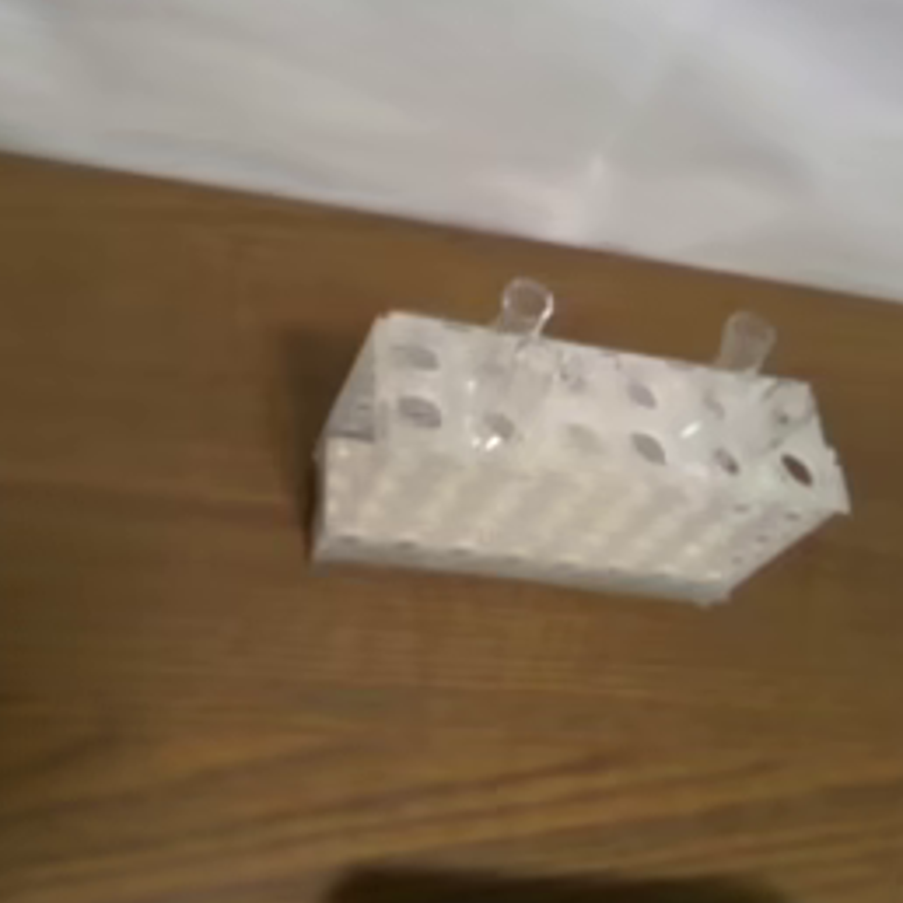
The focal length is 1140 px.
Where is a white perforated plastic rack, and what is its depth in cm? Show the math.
Pixel: (544, 460)
Opposite edges: (334, 409), (838, 467)
Span in pixels = √((838 − 334)² + (467 − 409)²) = 507 px
Physical span ≈ 19.2 cm
Distance from the camera = focal length × physical span ÷ span in pixels = 1140 × 19.2 ÷ 507 = 43.2 cm
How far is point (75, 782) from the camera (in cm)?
37.2
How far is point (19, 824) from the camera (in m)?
0.361
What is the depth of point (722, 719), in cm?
45.7
